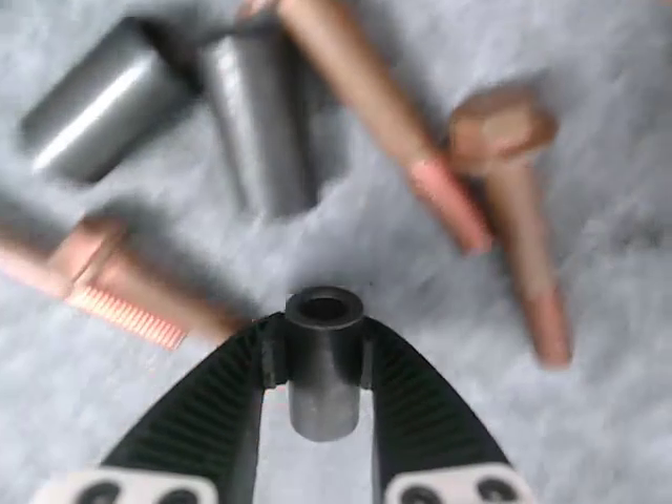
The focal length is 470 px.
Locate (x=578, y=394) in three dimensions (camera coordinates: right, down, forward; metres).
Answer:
(0.067, 0.041, 0.138)

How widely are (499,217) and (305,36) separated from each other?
0.054 metres

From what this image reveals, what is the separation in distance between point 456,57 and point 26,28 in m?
0.086

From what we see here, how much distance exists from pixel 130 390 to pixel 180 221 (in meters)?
0.066

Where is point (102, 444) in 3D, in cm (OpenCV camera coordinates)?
(-8.4, 6.6, 16.4)

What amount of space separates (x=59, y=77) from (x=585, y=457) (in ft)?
0.588

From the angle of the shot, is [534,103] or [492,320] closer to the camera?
[534,103]

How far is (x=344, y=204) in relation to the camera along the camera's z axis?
4.37 inches

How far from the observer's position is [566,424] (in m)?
0.146

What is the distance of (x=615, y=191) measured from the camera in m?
0.106

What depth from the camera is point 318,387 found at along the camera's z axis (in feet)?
0.369

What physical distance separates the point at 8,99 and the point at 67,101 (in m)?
0.026

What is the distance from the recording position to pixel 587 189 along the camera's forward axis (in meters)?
0.106

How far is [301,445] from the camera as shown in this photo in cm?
15.8

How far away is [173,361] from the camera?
141mm

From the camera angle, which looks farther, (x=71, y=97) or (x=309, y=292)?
(x=309, y=292)

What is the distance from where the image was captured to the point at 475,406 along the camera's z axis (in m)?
0.144

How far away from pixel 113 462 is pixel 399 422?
5.0 centimetres

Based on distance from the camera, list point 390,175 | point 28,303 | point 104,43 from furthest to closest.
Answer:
point 28,303 > point 390,175 > point 104,43

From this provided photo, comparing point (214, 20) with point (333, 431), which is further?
point (333, 431)

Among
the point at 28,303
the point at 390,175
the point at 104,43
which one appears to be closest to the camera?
the point at 104,43

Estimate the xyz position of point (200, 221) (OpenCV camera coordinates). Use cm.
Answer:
(-3.6, -0.8, 11.5)

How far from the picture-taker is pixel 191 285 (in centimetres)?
12.5
